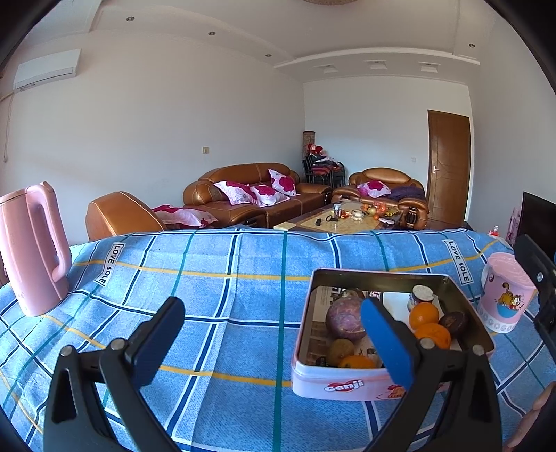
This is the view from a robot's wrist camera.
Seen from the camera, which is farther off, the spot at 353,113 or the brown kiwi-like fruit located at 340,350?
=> The spot at 353,113
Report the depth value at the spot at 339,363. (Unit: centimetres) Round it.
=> Approximately 16 centimeters
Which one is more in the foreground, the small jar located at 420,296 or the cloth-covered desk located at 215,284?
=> The small jar
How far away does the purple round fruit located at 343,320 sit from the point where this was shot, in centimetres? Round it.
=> Approximately 18 centimeters
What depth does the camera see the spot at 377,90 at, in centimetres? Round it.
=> Approximately 302 centimeters
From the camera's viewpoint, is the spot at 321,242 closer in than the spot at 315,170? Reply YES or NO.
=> YES
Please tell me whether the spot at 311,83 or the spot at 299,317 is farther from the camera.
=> The spot at 311,83
